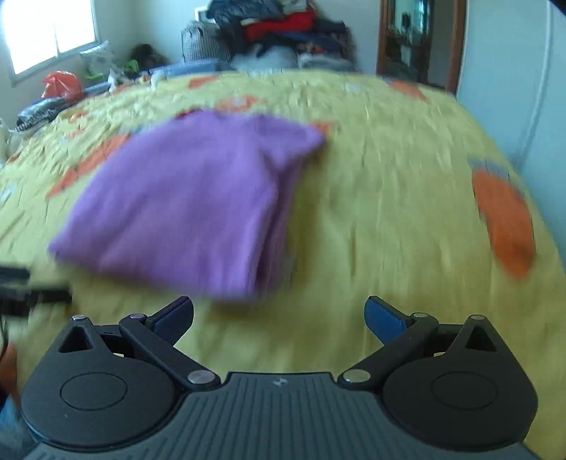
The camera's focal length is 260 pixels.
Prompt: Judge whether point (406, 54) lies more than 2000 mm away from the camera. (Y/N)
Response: Y

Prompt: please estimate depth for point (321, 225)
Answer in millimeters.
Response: 211 mm

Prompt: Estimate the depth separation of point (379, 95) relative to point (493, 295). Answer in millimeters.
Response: 332 mm

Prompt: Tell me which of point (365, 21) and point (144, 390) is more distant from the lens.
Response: point (365, 21)

